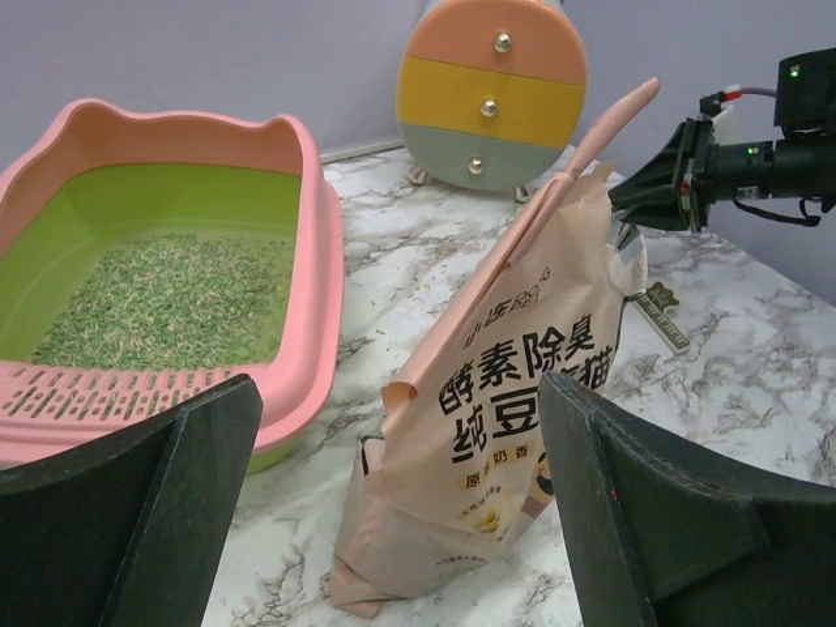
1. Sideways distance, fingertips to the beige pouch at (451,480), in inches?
right: 0.8 in
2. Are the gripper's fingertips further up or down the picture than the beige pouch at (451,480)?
up
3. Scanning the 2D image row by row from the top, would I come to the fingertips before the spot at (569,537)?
yes
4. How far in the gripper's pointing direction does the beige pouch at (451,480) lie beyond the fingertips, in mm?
19 mm
